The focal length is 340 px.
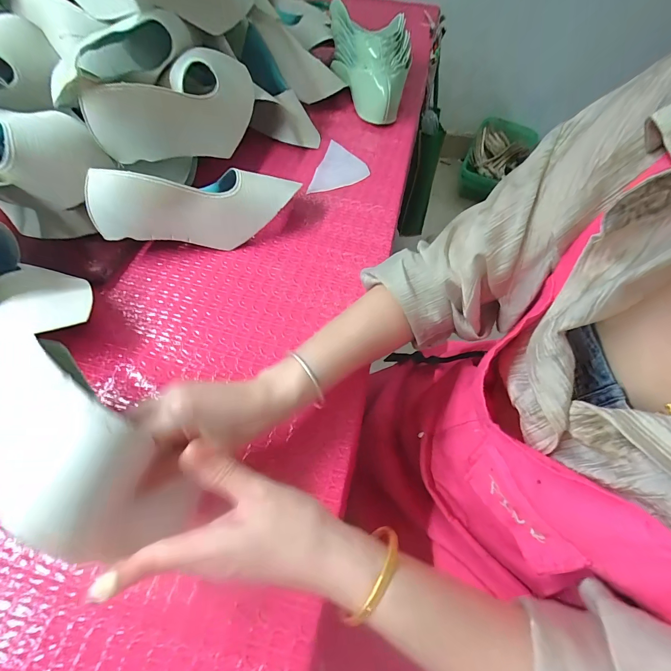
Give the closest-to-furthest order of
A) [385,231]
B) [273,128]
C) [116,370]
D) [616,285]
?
[616,285]
[116,370]
[385,231]
[273,128]

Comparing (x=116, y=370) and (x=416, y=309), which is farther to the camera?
(x=116, y=370)

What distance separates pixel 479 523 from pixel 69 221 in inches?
23.30

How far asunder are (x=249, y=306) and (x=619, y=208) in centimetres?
34.5

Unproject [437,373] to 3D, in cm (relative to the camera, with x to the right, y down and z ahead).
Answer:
(15.0, 5.6, 49.5)

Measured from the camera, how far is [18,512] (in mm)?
175

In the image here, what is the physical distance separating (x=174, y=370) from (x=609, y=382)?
374mm

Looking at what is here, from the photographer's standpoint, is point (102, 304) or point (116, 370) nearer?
point (116, 370)

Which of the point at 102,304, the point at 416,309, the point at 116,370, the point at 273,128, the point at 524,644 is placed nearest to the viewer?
the point at 524,644

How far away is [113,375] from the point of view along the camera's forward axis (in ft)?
1.163

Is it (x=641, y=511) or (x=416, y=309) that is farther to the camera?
(x=416, y=309)

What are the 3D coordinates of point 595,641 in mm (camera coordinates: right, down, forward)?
(152, 178, 196)

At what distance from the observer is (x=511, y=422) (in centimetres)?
28.2

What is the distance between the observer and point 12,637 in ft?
0.814

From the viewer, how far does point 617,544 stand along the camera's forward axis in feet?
0.652

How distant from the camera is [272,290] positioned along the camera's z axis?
41.8cm

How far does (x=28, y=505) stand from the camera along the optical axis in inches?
6.94

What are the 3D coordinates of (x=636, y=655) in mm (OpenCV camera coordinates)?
(161, 171, 180)

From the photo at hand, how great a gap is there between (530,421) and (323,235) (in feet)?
1.126

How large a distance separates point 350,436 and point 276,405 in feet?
0.342

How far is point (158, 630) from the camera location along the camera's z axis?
0.824 feet

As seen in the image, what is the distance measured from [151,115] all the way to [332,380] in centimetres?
39.9

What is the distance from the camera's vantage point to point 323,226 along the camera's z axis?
0.478 meters
